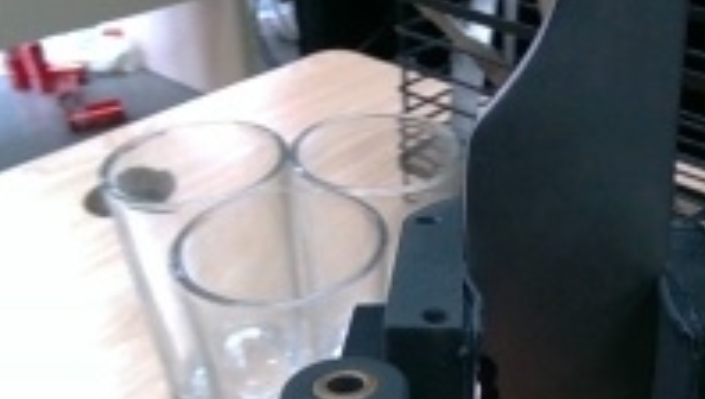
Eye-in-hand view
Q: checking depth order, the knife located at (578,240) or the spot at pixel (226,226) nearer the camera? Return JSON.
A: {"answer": "knife located at (578,240)"}
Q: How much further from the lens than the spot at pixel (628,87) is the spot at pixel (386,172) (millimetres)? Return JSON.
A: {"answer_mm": 236}
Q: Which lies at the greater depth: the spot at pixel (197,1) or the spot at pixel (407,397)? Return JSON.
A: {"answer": "spot at pixel (197,1)"}
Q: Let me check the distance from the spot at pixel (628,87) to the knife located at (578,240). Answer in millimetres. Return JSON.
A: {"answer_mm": 17}
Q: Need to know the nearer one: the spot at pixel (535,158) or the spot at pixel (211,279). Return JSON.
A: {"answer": "spot at pixel (535,158)"}
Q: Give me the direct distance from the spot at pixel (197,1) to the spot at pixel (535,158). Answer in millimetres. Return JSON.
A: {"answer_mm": 2137}
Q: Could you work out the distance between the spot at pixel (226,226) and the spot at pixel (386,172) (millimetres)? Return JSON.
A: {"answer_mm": 79}
